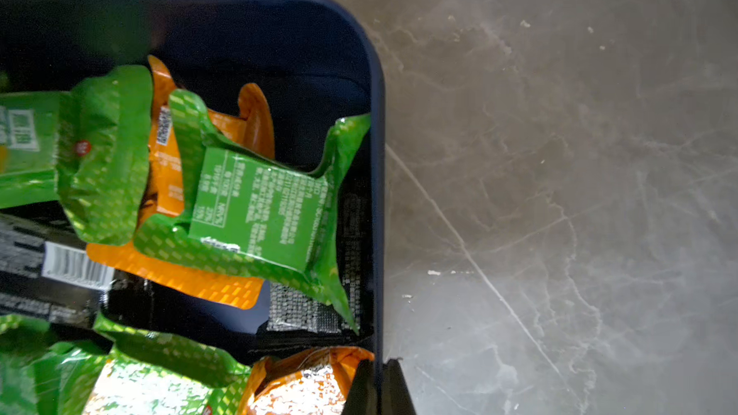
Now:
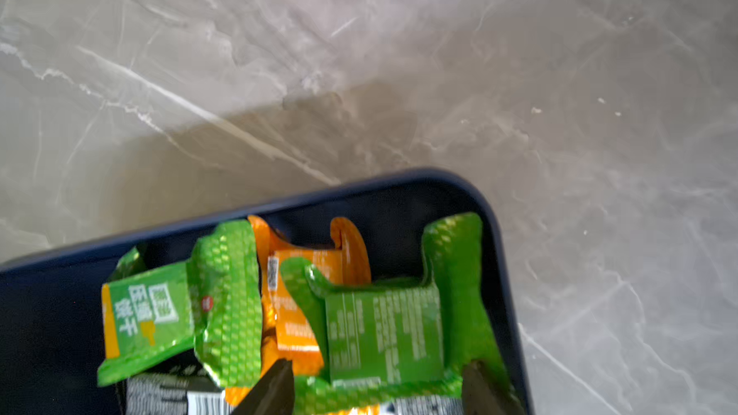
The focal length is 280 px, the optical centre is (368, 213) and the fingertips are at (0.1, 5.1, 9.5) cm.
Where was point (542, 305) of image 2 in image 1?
[486, 224]
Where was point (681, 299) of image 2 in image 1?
[611, 243]
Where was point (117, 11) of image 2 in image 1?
out of view
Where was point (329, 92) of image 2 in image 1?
out of view
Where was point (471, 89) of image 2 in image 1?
out of view
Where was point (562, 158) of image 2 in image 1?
[539, 81]
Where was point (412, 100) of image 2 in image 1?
out of view
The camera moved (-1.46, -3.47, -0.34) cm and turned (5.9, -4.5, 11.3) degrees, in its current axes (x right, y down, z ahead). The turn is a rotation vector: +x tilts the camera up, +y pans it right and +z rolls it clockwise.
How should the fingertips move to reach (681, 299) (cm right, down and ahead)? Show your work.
Match in image 1: (611, 243)
Lens distortion: small
Corrected for the turn = (611, 243) rotated by (-5.9, 4.5, -11.3) degrees = (659, 221)
Disparity in y = 221 - 299 = -78 px
Pixels from centre = 221 - 213 = 8 px
Depth = (focal length × move down - pixels from centre × move ahead) / disparity = (280 × (-3.47) - 8 × (-0.34)) / (-78) = (-971.6 - (-2.72)) / (-78) = -968.88 / (-78) = 12.4 cm
Right of the camera ≈ 13.9 cm
Down from the camera ≈ 3.5 cm
Offset = (right, down, depth) - fingertips = (13.9, 3.5, 12.4) - (0.1, 5.1, 9.5) = (13.8, -1.6, 2.9) cm
Between the fingers? no
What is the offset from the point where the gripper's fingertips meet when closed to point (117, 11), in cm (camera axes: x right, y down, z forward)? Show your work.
Match in image 1: out of view, so can't triangulate
Estimated depth ≈ 15.2 cm
Right of the camera ≈ -13.7 cm
Down from the camera ≈ -10.3 cm
Offset = (right, down, depth) - fingertips = (-13.7, -10.3, 15.2) - (0.1, 5.1, 9.5) = (-13.8, -15.4, 5.7) cm
Between the fingers? no
